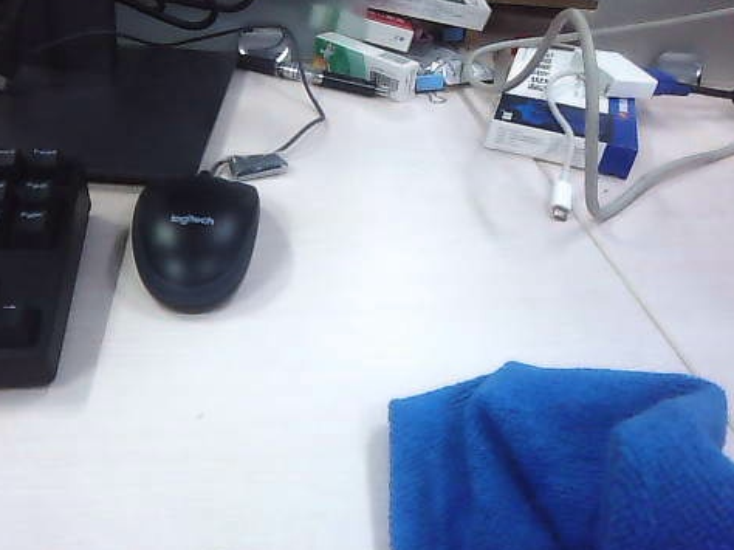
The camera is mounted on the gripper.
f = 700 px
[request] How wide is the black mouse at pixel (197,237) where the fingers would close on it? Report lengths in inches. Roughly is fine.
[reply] 2 inches
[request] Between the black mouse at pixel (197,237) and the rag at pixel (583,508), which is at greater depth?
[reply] the black mouse
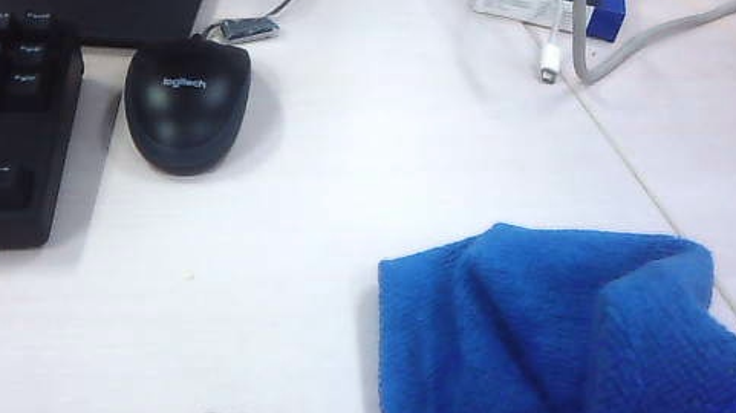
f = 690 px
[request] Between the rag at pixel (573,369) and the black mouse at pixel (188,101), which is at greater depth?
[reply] the black mouse
